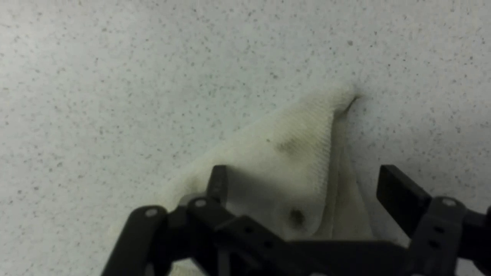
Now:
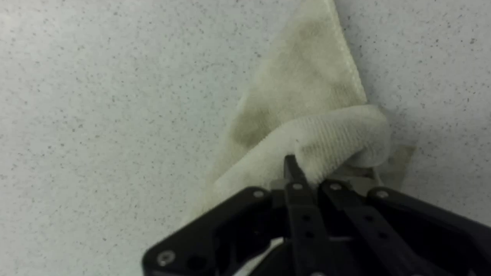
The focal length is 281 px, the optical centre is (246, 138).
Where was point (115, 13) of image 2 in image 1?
[104, 29]
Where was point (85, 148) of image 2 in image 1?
[65, 192]
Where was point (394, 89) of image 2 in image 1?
[427, 112]
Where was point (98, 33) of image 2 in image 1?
[83, 52]
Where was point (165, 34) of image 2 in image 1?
[165, 53]
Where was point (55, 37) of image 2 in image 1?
[29, 58]
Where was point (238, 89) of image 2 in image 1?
[251, 115]
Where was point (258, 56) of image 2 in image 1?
[275, 78]
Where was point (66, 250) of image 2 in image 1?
out of view
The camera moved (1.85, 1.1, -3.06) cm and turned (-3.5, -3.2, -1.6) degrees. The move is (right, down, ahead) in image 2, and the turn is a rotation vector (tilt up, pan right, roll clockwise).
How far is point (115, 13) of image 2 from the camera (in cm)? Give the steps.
Same point in image 1: (104, 29)
Lens distortion: small
Corrected for the turn = (104, 29) rotated by (3.5, 3.2, 1.6) degrees = (123, 8)
Disparity in x = 123 - 115 = 8 px, too small to triangulate
Depth ~ 18.4 cm
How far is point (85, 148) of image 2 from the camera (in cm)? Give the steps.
Same point in image 1: (65, 192)
Lens distortion: small
Corrected for the turn = (65, 192) rotated by (3.5, 3.2, 1.6) degrees = (87, 168)
Disparity in y = 168 - 148 = 20 px
Pixels from centre = 168 - 138 = 30 px
Depth = (focal length * move down - pixels from centre * move ahead) / disparity = (281 * 1.1 - 30 * (-3.06)) / 20 = (309.1 - (-91.8)) / 20 = 400.9 / 20 = 20.0 cm
